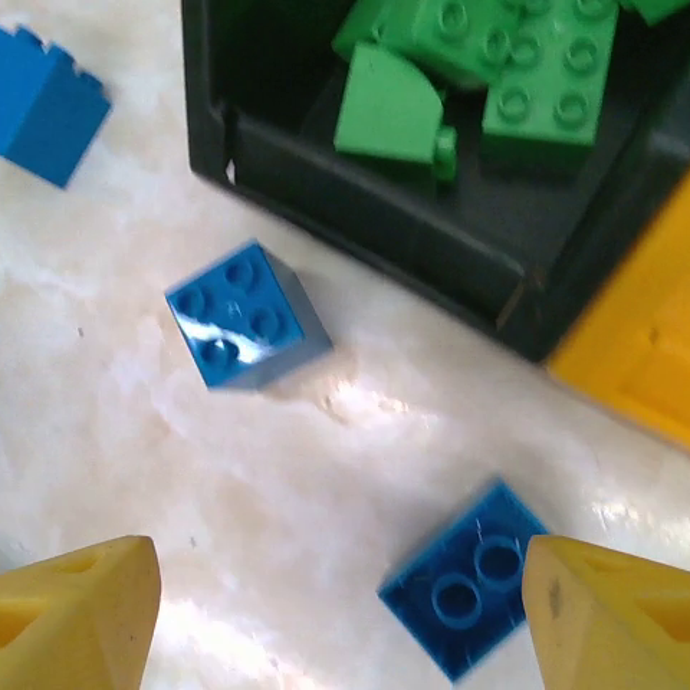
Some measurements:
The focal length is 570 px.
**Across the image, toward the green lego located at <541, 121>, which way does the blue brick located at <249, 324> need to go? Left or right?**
right

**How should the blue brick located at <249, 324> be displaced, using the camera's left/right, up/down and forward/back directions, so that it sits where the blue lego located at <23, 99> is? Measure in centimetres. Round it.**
left: 8, then up: 8, then forward: 3

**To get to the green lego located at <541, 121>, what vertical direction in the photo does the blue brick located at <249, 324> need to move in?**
up

